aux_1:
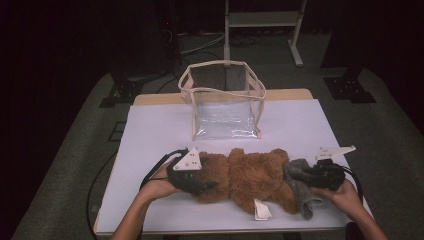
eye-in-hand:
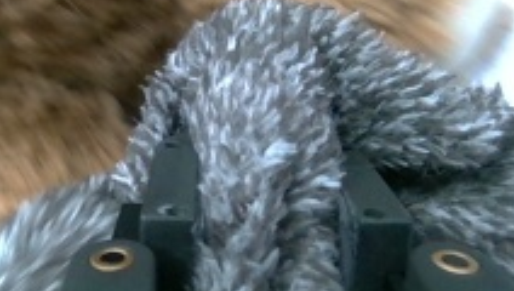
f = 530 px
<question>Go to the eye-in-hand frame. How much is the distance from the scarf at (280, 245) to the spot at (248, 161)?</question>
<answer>1.4 cm.</answer>
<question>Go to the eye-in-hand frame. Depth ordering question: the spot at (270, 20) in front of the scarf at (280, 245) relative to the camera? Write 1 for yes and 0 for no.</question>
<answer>0</answer>
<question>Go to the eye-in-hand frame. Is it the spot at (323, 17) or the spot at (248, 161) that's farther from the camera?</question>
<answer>The spot at (323, 17).</answer>
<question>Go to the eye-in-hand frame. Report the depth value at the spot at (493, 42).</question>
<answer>16.9 cm.</answer>
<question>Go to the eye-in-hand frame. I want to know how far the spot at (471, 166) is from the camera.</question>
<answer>10.1 cm.</answer>
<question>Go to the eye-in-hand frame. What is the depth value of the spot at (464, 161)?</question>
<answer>10.0 cm.</answer>
